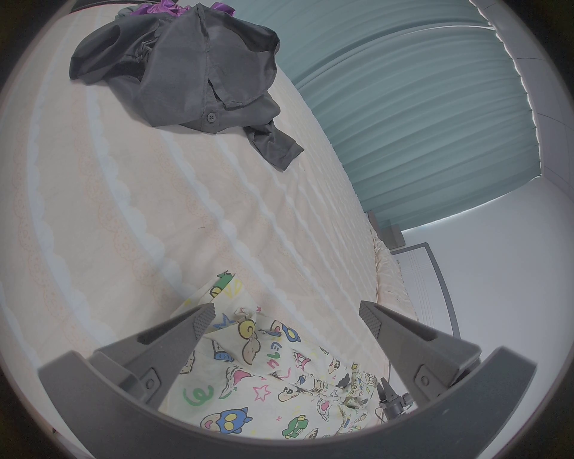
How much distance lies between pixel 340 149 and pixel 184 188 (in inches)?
55.97

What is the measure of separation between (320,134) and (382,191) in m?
0.920

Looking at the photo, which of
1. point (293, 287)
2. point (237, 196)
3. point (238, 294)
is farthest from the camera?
point (293, 287)

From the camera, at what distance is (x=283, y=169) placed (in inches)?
12.03

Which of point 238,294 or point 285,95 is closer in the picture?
point 238,294

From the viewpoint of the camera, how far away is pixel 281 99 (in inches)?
19.20

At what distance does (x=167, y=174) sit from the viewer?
131mm

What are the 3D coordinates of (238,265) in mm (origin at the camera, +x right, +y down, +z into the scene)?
(-54, 41, 169)

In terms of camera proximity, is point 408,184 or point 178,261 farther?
point 408,184

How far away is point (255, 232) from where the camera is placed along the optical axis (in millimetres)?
205

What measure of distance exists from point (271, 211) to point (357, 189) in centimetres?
141.9

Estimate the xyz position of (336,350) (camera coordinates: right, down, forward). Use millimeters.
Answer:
(108, 260, 273)

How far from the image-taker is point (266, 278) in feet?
0.642

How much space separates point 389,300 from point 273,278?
748mm

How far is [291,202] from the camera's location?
30.0cm

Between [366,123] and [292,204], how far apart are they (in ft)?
4.245

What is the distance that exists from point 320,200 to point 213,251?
340 millimetres

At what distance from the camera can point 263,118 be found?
0.796 feet

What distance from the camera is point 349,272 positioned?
0.452 meters

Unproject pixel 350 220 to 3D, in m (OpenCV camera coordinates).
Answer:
(0.282, -0.043, 0.657)

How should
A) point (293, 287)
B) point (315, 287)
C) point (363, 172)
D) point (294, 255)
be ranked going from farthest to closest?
point (363, 172) > point (315, 287) > point (294, 255) > point (293, 287)

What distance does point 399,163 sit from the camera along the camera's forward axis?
1.119 m

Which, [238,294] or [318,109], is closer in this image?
[238,294]
